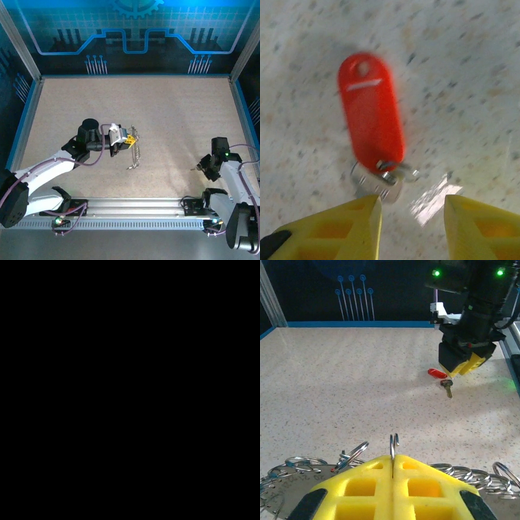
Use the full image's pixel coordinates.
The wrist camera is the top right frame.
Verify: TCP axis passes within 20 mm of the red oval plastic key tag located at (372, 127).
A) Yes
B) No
B
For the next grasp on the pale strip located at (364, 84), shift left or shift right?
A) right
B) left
B
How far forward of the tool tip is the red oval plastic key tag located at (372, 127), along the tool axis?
1.5 cm.
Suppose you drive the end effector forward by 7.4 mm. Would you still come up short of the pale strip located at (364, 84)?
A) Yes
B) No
A
